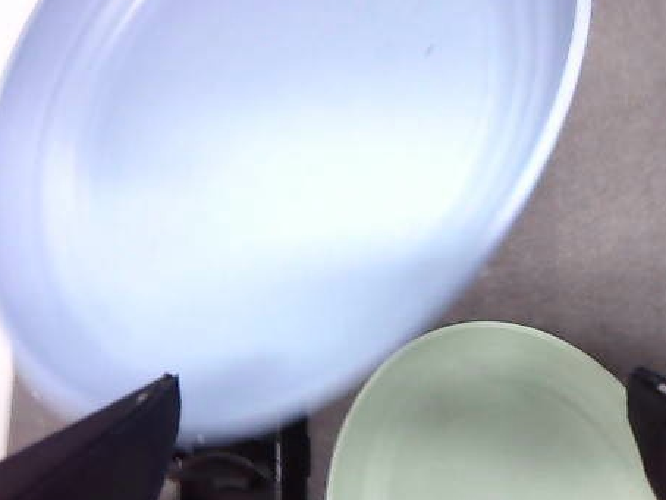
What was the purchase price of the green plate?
The photo cannot show that.
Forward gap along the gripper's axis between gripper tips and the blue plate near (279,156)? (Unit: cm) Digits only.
10.7
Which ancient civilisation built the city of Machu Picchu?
The Inca civilisation
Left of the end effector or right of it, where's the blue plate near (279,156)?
left
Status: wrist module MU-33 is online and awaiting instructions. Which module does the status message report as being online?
MU-33
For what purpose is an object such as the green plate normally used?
It is normally used for serving or eating a meal.
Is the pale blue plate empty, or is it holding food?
The pale blue plate is empty.
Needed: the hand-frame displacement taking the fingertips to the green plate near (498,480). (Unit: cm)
right 4.7, down 15.3, forward 16.4
